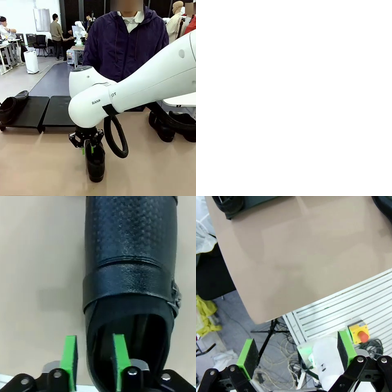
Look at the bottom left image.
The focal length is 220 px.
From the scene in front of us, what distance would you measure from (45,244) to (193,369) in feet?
0.88

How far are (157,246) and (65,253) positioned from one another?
0.10m

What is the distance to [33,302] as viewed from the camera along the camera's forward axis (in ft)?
0.77

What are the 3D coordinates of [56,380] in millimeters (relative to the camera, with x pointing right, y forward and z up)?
(-20, 97, -41)

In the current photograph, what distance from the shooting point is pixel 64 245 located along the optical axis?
0.21m

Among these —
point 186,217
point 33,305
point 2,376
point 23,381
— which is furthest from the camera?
point 2,376

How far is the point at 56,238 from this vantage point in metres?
0.21

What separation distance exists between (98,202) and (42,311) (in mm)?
136

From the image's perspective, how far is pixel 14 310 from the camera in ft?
0.78

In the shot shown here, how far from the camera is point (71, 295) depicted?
0.23m

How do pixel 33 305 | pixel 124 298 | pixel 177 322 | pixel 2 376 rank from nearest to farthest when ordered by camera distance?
pixel 124 298 → pixel 33 305 → pixel 177 322 → pixel 2 376

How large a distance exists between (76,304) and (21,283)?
2.56 inches

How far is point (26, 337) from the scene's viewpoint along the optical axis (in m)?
0.25

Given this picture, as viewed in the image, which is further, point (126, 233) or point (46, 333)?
point (46, 333)

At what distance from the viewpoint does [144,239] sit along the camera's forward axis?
0.495 ft

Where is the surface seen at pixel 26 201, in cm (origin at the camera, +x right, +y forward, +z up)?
(-7.0, 19.3, 9.1)

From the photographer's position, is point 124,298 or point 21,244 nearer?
point 124,298

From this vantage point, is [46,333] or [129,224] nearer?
[129,224]

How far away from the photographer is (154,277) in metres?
0.15

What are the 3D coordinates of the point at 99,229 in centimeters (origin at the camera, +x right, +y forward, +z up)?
(0.1, 15.8, 4.8)

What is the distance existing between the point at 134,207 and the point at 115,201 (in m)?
0.01

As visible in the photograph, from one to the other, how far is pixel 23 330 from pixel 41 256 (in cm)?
9.2

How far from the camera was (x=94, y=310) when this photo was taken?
0.14 metres
